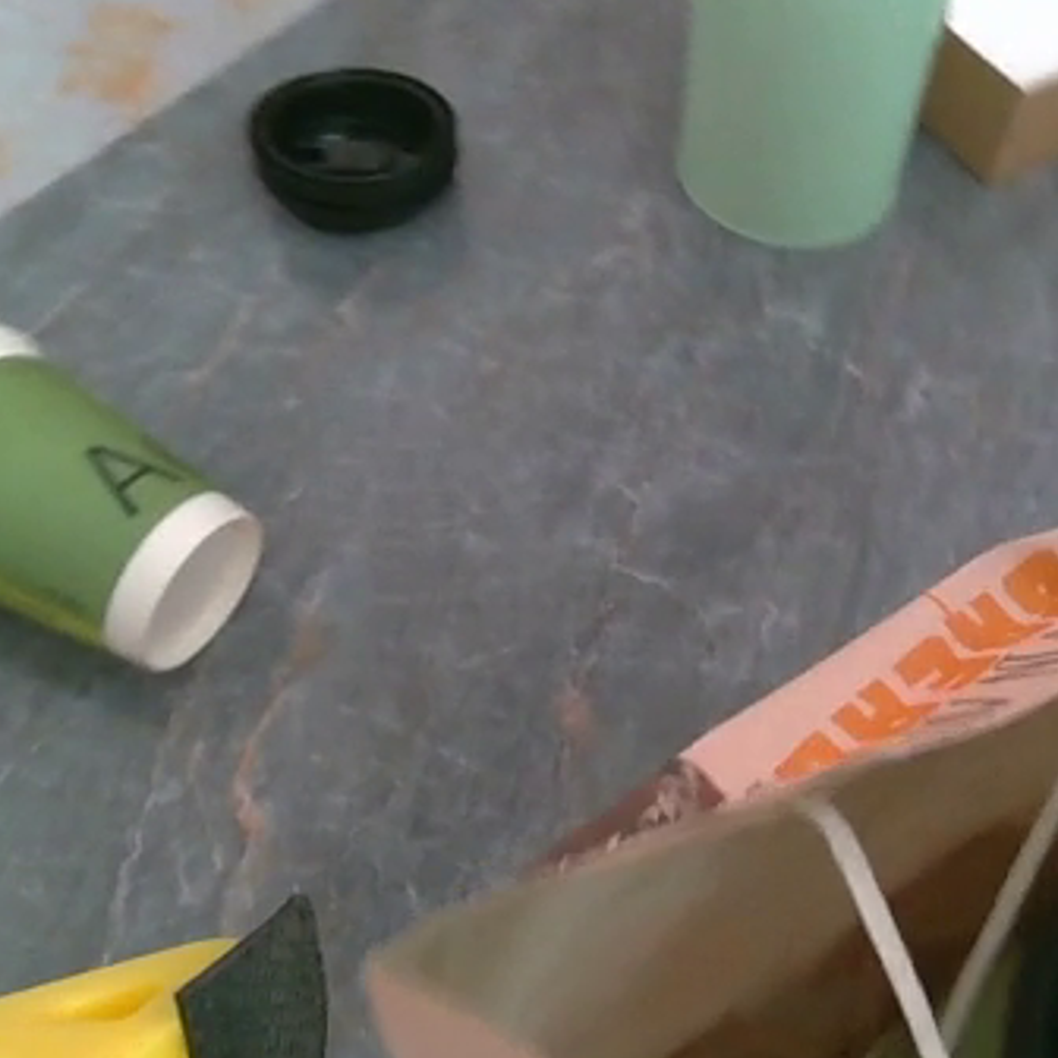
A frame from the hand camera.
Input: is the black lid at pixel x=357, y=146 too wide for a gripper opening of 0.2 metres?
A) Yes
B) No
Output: B) No
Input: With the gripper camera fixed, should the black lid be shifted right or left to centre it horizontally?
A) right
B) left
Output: A) right
